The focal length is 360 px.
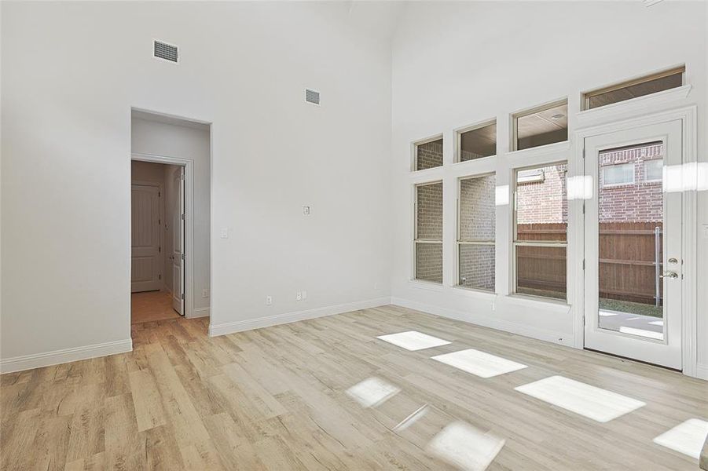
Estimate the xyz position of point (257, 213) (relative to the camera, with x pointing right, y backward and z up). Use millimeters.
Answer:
(-1338, -4926, 310)

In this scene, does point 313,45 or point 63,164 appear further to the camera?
point 313,45

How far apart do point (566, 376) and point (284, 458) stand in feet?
8.50

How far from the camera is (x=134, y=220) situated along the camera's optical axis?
772 centimetres

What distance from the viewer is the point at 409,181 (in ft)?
20.0

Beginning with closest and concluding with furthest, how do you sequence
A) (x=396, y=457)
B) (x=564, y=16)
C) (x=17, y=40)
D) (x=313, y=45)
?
(x=396, y=457), (x=17, y=40), (x=564, y=16), (x=313, y=45)

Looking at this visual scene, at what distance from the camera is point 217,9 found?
4.53 metres

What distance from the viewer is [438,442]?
2.22m

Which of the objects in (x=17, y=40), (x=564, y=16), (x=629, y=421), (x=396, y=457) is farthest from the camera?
(x=564, y=16)

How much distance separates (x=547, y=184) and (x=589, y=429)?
2.89m

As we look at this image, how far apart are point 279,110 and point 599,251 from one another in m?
4.39

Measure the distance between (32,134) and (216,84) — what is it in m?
2.00

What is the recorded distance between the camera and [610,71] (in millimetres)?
3730

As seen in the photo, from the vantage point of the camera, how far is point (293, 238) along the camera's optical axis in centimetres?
527

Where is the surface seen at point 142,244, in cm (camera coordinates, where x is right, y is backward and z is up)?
(-467, -786, -20)

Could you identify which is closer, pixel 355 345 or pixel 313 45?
pixel 355 345

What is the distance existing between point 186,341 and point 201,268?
4.97 ft

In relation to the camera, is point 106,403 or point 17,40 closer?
point 106,403

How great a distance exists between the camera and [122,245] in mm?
3928

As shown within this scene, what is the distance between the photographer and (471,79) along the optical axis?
16.8ft

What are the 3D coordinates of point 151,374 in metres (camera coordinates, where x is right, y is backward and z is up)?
(-1.89, -3.31, -1.30)

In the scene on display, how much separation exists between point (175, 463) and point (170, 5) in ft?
15.5

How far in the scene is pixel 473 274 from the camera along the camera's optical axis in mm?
5238
